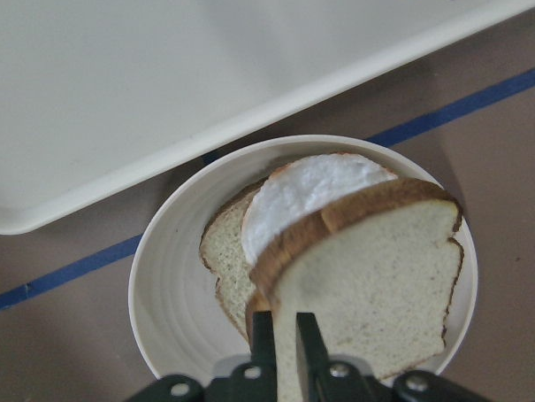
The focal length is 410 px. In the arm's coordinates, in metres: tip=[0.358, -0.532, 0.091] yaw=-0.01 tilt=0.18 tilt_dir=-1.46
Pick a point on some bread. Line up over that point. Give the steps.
Bread: pixel (370, 264)
Spot straight below the gripper: (280, 308)
Offset right in the image ≈ 0.043 m
Offset up in the image ≈ 0.015 m
Image right, in the arm's axes = (cos(yaw), sin(yaw)) = (cos(-0.01), sin(-0.01)) = (1.000, -0.010)
Image up, in the arm's axes = (-sin(yaw), cos(yaw)) = (0.010, 1.000)
Move = offset right × image right + offset up × image up = 0.043 × (1.000, -0.010) + 0.015 × (0.010, 1.000) = (0.043, 0.015) m
Goal = tip + move = (0.358, -0.532) + (0.043, 0.015) = (0.401, -0.517) m
Length of the move = √(0.043² + 0.015²) = 0.046 m
Lined up already (within 0.02 m)? 0.046 ≥ 0.02, so no
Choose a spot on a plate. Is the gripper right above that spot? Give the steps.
Plate: pixel (184, 333)
Spot straight below the gripper: (280, 308)
Offset right in the image ≈ -0.054 m
Offset up in the image ≈ -0.056 m
Image right, in the arm's axes = (cos(yaw), sin(yaw)) = (cos(-0.01), sin(-0.01)) = (1.000, -0.010)
Image up, in the arm's axes = (-sin(yaw), cos(yaw)) = (0.010, 1.000)
Move = offset right × image right + offset up × image up = -0.054 × (1.000, -0.010) + (-0.056) × (0.010, 1.000) = (-0.055, -0.055) m
Goal = tip + move = (0.358, -0.532) + (-0.055, -0.055) = (0.303, -0.587) m
Length of the move = √((-0.055)² + (-0.055)²) = 0.078 m
Lined up (within 0.02 m)? 0.078 ≥ 0.02, so no
